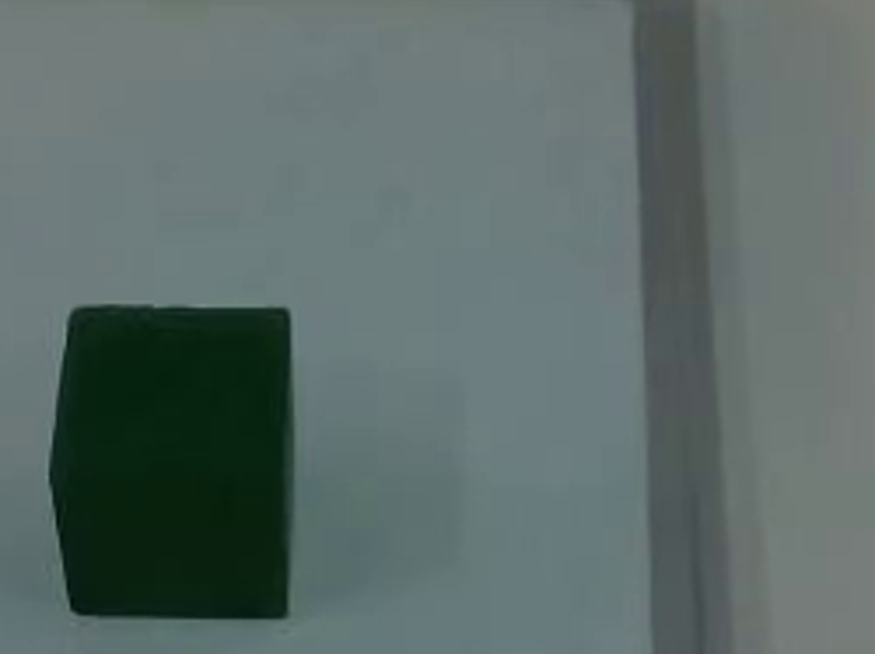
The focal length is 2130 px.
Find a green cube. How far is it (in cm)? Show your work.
Location: (176, 410)
Edge pixels: (171, 309), (171, 617)
Apparent span = 617 - 309 = 308 px
Physical span ≈ 6.7 cm
Distance from the camera = focal length * physical span / apparent span = 2130 * 6.7 / 308 = 46.3 cm
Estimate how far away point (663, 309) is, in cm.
51.9
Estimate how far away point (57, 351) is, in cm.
52.5
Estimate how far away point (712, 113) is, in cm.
56.8
